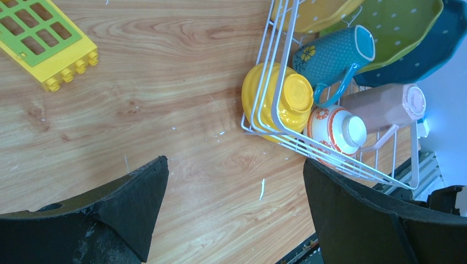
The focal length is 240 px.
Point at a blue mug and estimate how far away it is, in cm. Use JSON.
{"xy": [330, 59], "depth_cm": 34.7}
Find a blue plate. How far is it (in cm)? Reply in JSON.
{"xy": [414, 67], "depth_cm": 41.5}
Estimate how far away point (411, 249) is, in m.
0.059
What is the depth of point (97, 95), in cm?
26.8
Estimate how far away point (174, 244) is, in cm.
28.6
